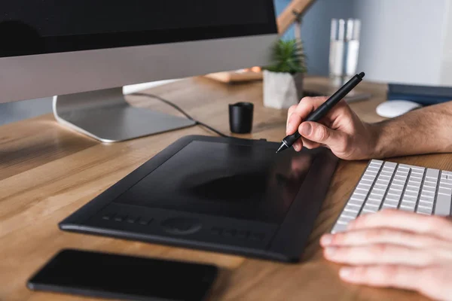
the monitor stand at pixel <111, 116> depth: 116.6 cm
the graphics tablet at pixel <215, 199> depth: 85.7 cm
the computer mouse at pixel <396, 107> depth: 121.5 cm
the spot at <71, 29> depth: 98.2 cm
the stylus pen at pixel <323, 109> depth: 97.9 cm
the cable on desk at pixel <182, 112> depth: 122.7 cm
